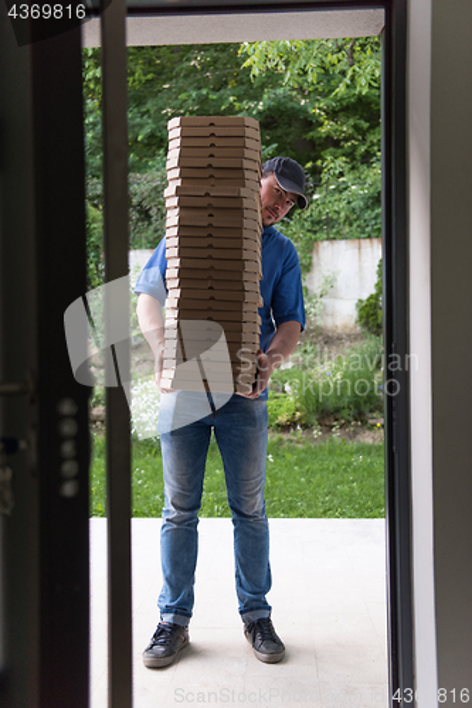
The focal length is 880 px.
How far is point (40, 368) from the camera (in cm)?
206.7
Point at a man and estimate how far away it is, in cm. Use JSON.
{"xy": [228, 434], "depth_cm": 310.5}
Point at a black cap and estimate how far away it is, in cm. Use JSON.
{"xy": [288, 177], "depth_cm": 311.9}
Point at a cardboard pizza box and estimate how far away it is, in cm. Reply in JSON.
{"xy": [209, 190], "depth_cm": 281.9}
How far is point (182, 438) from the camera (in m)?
3.087
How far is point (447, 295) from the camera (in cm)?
257.4
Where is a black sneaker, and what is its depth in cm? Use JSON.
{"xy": [165, 644], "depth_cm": 306.1}
